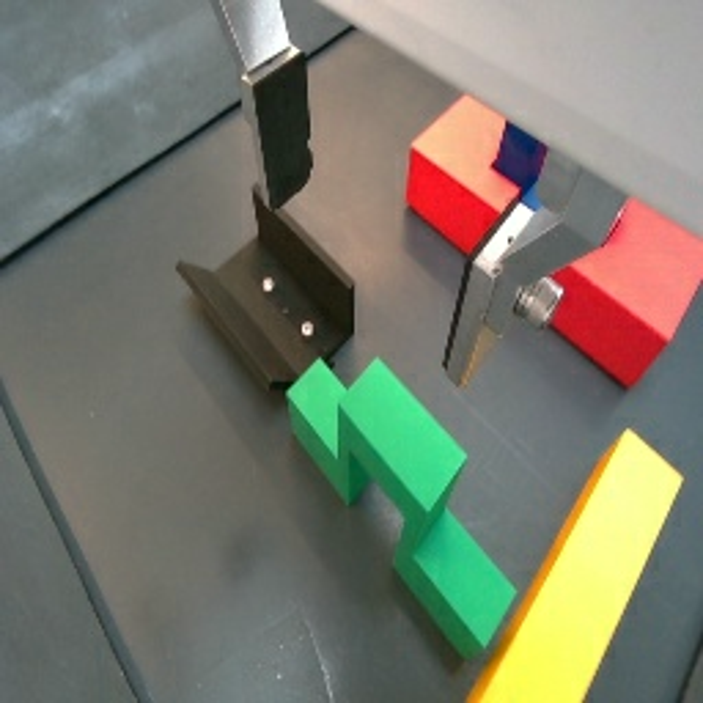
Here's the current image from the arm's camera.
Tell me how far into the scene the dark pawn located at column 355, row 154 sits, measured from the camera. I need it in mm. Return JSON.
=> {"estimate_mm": null}
What is the distance between point column 476, row 306 and point column 289, row 479, measured point to point? I need it in mm. Return JSON.
=> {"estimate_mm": 218}
Find the green stepped block and give the pixel. Return JSON.
=> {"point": [405, 492]}
camera to point column 333, row 86 distance pls
I need it in mm. Return JSON.
=> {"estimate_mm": 518}
